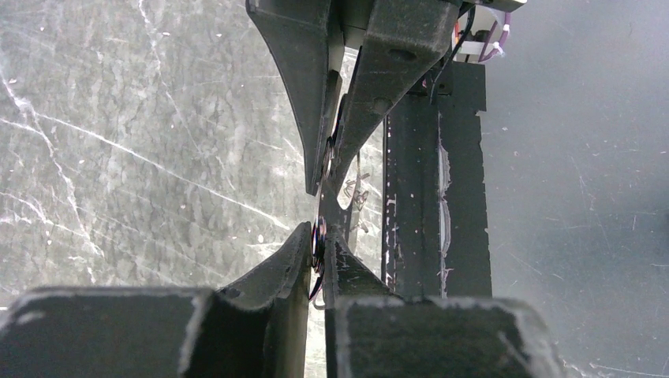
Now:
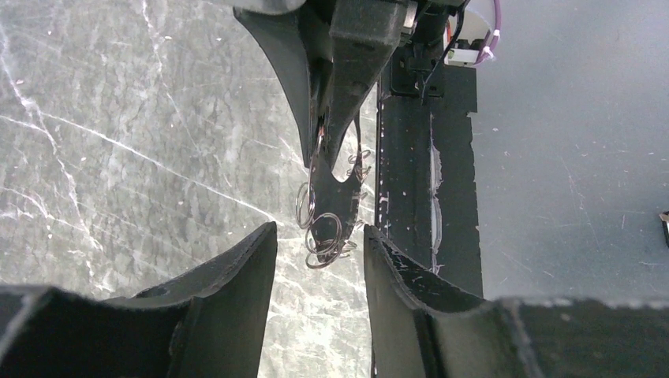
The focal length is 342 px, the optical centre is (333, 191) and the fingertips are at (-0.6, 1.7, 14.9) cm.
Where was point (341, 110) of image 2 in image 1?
[357, 130]
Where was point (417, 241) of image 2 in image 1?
[425, 244]
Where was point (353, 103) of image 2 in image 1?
[371, 123]
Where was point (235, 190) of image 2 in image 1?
[239, 193]
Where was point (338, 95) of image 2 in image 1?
[356, 113]
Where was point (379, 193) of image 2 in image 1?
[387, 195]
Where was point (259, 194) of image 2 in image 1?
[264, 197]
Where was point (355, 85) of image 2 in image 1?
[377, 101]
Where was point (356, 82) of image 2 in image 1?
[379, 98]
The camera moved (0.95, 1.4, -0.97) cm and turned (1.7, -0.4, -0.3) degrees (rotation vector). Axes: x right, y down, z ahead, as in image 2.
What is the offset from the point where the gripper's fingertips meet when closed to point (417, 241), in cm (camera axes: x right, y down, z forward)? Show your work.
Same point in image 1: (425, 244)
Lens distortion: small
Without the rotation = (425, 244) rotated by (-1.7, 0.4, 0.3) degrees = (428, 255)
Parallax in y = 255 - 241 = 14 px
Pixels from centre = 255 - 191 = 64 px
Depth = (focal length * move down - pixels from centre * move ahead) / parallax = (342 * 1.4 - 64 * (-0.97)) / 14 = (478.8 - (-62.08)) / 14 = 540.88 / 14 = 38.6 cm
Right of the camera = (x - centre x) * depth / focal length = (417 - 333) * 38.6 / 342 = 9.5 cm
Down from the camera = (y - centre y) * depth / focal length = (241 - 191) * 38.6 / 342 = 5.6 cm
Offset = (right, down, depth) - fingertips = (9.5, 5.6, 38.6) - (-0.6, 1.7, 14.9) = (10.1, 3.9, 23.7) cm
If I closed now, would that point be between the fingertips? no
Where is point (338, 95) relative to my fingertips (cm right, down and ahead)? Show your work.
Same point in image 1: (356, 113)
Lens distortion: small
Without the rotation = (356, 113) rotated by (-1.7, 0.4, 0.3) degrees = (359, 124)
Parallax in y = 124 - 95 = 29 px
Pixels from centre = 124 - 191 = -67 px
Depth = (focal length * move down - pixels from centre * move ahead) / parallax = (342 * 1.4 - (-67) * (-0.97)) / 29 = (478.8 - 64.99) / 29 = 413.81 / 29 = 14.3 cm
Right of the camera = (x - centre x) * depth / focal length = (338 - 333) * 14.3 / 342 = 0.2 cm
Down from the camera = (y - centre y) * depth / focal length = (95 - 191) * 14.3 / 342 = -4.0 cm
Offset = (right, down, depth) - fingertips = (0.2, -4.0, 14.3) - (-0.6, 1.7, 14.9) = (0.8, -5.7, -0.6) cm
If I closed now, would that point be between the fingertips? no
